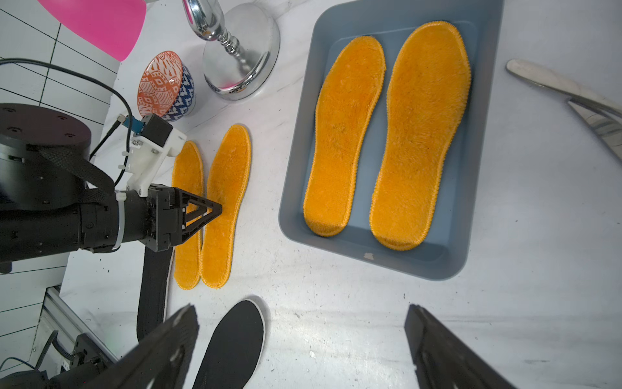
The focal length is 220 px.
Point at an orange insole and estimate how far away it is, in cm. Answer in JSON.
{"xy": [351, 91], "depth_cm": 27.2}
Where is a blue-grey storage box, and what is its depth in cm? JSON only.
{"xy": [387, 19], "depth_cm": 25.8}
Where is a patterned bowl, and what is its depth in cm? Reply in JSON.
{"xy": [158, 78], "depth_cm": 40.6}
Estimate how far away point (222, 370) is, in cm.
30.4
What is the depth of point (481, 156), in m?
0.220
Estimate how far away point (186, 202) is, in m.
0.267
